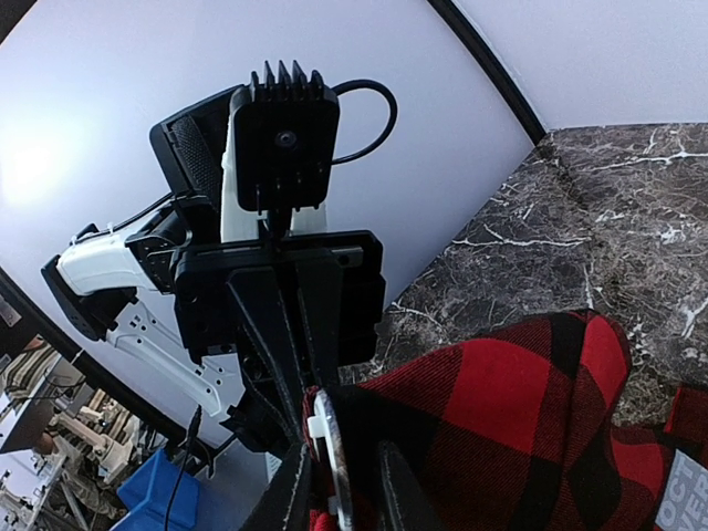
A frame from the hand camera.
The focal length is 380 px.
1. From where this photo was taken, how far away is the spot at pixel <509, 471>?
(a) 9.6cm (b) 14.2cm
(a)
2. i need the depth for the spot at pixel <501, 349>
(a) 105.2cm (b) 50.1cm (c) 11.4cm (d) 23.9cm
(c)
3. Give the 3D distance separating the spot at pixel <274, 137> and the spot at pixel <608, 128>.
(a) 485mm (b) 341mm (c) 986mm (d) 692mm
(d)
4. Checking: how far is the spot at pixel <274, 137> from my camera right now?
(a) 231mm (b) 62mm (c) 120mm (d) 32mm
(c)
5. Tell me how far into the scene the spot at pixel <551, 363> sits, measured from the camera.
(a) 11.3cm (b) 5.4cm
(a)
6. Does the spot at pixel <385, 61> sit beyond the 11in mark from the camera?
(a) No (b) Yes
(b)
